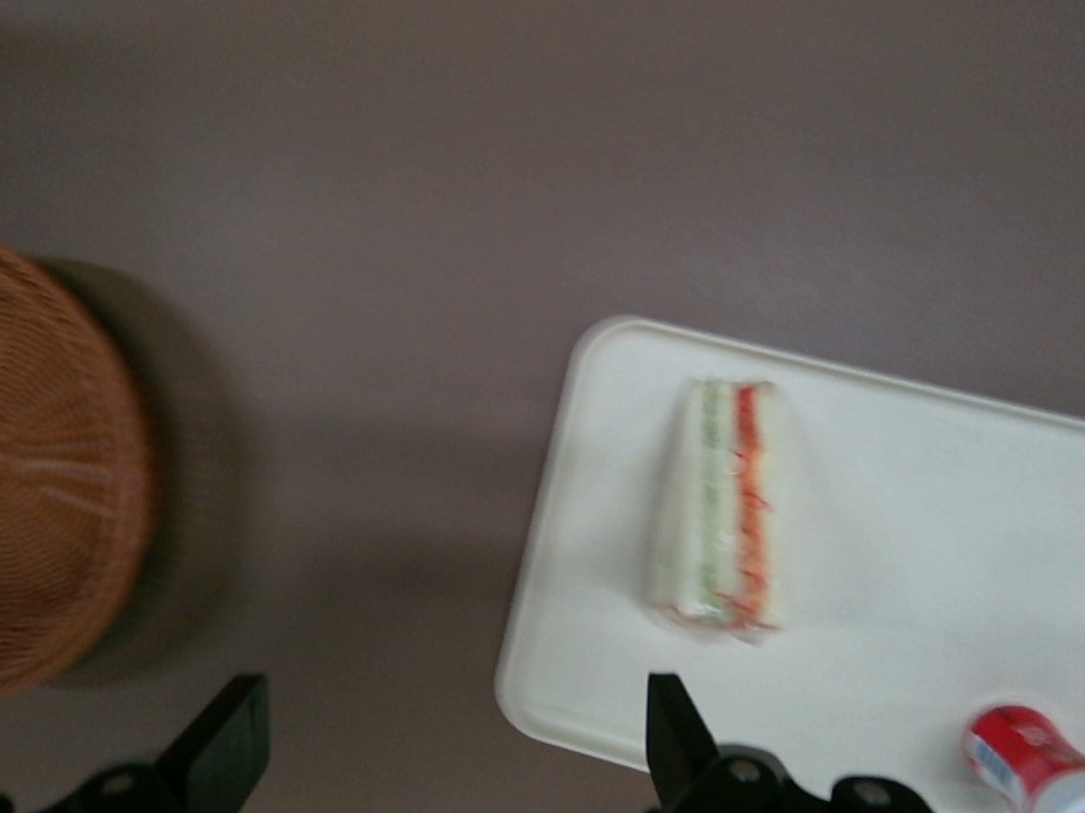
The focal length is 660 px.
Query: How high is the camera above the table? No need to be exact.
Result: 394 mm
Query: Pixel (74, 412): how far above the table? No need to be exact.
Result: 16 mm
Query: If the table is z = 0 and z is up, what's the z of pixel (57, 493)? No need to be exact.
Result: 16 mm
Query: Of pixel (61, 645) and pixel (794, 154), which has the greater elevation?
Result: Pixel (61, 645)
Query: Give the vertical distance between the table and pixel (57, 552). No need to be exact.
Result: 17 mm
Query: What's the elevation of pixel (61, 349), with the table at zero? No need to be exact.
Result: 17 mm
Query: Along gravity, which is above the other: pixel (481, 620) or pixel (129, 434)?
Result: Pixel (129, 434)
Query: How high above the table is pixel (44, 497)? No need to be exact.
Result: 16 mm
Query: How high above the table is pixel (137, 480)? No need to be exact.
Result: 56 mm
